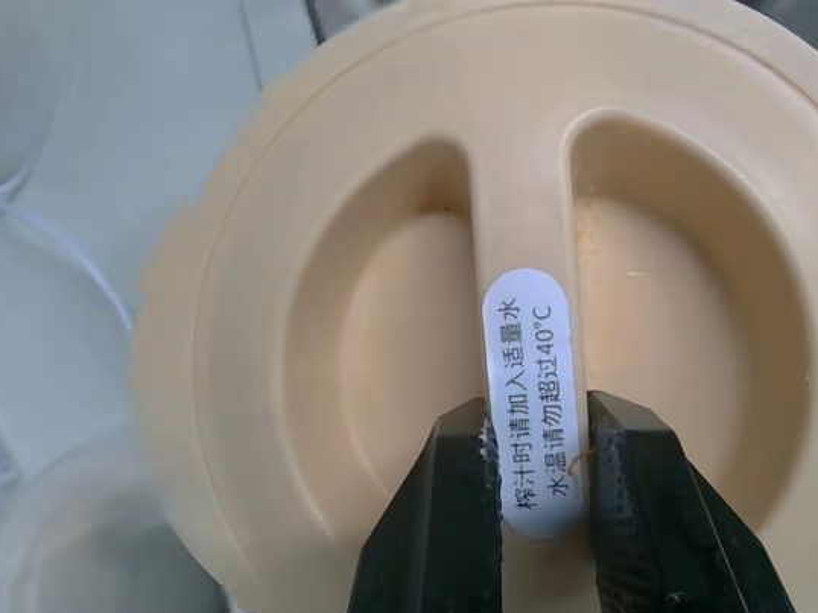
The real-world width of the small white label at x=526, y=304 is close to 0.012 m.
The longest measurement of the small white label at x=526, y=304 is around 0.041 m.
